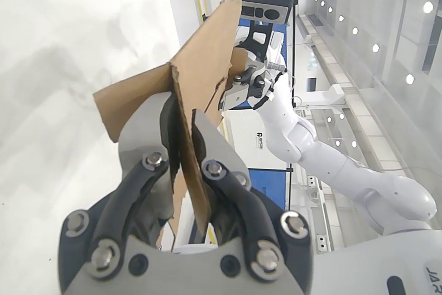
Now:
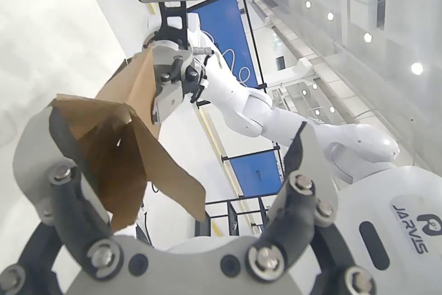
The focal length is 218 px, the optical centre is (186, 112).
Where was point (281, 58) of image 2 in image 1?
[314, 79]
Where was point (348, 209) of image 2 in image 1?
[378, 261]
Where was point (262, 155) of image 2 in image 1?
[272, 173]
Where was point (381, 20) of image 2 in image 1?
[428, 64]
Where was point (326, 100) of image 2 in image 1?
[350, 133]
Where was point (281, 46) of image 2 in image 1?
[317, 67]
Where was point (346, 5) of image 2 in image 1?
[395, 41]
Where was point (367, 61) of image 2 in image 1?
[403, 103]
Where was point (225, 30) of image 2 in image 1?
hidden
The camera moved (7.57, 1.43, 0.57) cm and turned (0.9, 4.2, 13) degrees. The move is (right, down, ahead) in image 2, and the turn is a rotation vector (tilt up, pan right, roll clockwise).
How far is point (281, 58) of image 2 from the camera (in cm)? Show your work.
In image 1: (314, 79)
Lens distortion: small
With the camera's turn undone = (314, 79) rotated by (-0.9, -4.2, -13) degrees = (283, 59)
Shift in x = 283 − 281 = 2 px, too small to triangulate
Depth ≈ 600.5 cm
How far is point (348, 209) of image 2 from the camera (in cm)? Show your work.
In image 1: (378, 261)
Lens distortion: too large to triangulate
Depth ≈ 35.4 cm
